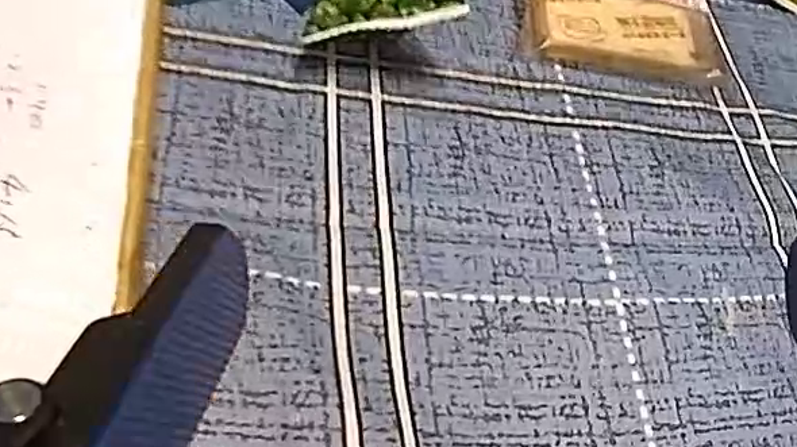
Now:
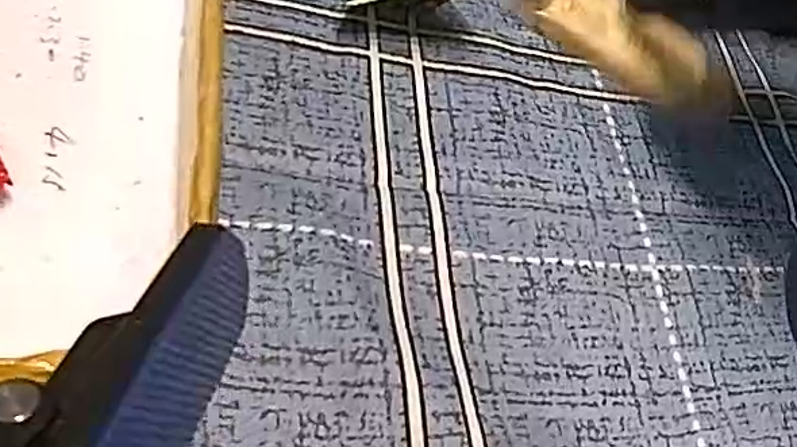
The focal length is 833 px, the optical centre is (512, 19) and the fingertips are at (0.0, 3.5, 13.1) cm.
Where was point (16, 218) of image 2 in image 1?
out of view
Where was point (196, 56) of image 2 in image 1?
[148, 100]
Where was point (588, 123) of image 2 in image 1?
[554, 153]
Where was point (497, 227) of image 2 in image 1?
[451, 265]
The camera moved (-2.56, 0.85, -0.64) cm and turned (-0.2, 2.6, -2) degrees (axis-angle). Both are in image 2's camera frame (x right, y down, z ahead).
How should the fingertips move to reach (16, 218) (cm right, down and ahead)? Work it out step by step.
Same point in image 1: out of view, so can't triangulate
Depth ~ 17.1 cm
Right of the camera ~ -11.9 cm
Down from the camera ~ 4.8 cm
Offset = (right, down, depth) - fingertips = (-11.9, 4.8, 17.1) - (0.0, 3.5, 13.1) = (-11.9, 1.3, 4.0) cm
Between the fingers? no
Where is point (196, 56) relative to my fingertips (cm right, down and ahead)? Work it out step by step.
Same point in image 1: (148, 100)
Lens distortion: too large to triangulate
Depth ~ 19.6 cm
Right of the camera ~ -7.8 cm
Down from the camera ~ 0.9 cm
Offset = (right, down, depth) - fingertips = (-7.8, 0.9, 19.6) - (0.0, 3.5, 13.1) = (-7.8, -2.6, 6.5) cm
Between the fingers? no
